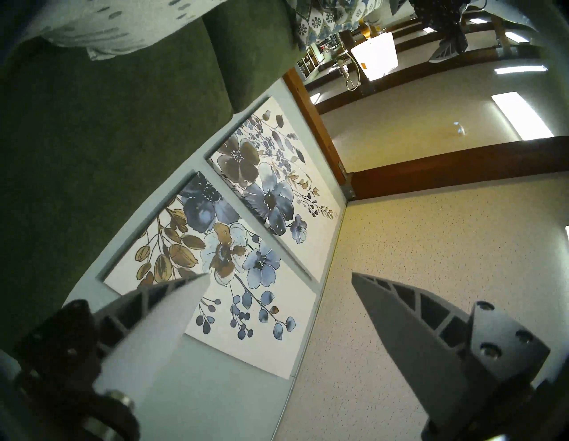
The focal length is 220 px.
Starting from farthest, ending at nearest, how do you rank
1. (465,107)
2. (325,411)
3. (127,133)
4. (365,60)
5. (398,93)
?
(398,93) > (465,107) > (365,60) > (325,411) > (127,133)

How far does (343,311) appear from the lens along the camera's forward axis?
1.626 metres

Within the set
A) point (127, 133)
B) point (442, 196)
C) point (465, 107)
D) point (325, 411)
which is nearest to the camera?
point (127, 133)

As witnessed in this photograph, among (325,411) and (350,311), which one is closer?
(325,411)

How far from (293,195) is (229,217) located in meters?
0.593

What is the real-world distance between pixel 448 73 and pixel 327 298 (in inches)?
182.94

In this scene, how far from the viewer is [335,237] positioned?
6.799 ft

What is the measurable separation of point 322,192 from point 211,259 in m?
1.219

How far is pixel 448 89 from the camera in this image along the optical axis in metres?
2.971

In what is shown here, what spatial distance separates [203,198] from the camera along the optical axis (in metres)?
1.017

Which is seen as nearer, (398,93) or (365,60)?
(365,60)

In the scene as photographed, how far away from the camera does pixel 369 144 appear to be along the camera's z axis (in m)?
3.106

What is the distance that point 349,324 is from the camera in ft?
5.029

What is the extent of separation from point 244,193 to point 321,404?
144.2 cm

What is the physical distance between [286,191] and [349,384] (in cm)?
135.1

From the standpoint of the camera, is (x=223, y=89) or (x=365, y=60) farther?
(x=365, y=60)

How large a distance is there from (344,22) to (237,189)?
0.970 m

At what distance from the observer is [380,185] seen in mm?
2157

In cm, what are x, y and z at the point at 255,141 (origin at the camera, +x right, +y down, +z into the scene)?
(-15.6, -48.1, 133.8)

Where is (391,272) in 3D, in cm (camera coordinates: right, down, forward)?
(86.7, 42.2, 163.2)

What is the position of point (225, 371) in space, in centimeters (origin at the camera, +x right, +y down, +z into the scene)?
(-27.5, 76.4, 99.7)

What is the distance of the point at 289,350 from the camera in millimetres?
1343

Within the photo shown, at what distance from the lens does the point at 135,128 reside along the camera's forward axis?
455 mm
